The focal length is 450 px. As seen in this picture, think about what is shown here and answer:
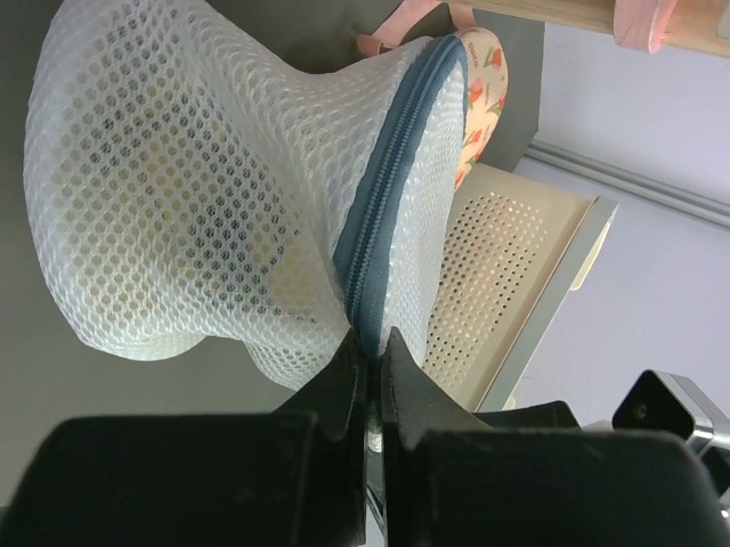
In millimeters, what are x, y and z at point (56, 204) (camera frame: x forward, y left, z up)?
(141, 101, 22)

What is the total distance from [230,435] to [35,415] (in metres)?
0.29

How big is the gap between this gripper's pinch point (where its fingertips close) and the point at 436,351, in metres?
0.42

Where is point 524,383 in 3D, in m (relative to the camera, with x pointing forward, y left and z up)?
(0.760, -0.262, -0.187)

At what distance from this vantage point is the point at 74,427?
3.4cm

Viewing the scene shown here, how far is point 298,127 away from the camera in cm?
12.7

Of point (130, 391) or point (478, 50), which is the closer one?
point (130, 391)

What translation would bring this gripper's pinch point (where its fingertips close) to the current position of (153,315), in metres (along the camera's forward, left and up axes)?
(0.007, 0.078, 0.005)

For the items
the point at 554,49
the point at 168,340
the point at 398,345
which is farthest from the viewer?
the point at 554,49

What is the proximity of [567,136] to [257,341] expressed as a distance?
81.6 cm

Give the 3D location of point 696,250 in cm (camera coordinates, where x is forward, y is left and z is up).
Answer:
(74.2, -54.8, 4.1)

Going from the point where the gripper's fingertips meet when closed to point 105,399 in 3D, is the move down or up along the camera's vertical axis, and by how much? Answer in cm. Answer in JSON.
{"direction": "down", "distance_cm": 6.2}

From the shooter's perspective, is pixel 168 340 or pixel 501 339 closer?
pixel 168 340

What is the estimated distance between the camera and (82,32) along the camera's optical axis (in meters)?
0.14

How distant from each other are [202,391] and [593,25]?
14.12 inches

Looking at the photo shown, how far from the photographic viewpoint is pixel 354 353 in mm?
111

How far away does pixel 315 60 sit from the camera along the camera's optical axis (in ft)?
0.98

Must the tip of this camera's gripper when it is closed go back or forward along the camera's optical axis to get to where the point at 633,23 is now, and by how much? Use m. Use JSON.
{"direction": "forward", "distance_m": 0.029}

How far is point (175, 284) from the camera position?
15.3cm

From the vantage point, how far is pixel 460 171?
48.9 centimetres

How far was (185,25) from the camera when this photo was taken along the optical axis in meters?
0.15

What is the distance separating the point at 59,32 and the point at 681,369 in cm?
83.8

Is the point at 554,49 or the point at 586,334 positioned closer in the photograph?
the point at 554,49

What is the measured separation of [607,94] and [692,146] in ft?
0.50

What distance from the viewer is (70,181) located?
142 mm

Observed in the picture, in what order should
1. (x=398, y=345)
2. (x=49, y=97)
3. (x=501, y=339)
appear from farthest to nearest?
(x=501, y=339) > (x=49, y=97) > (x=398, y=345)

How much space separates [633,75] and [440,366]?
1.609 ft
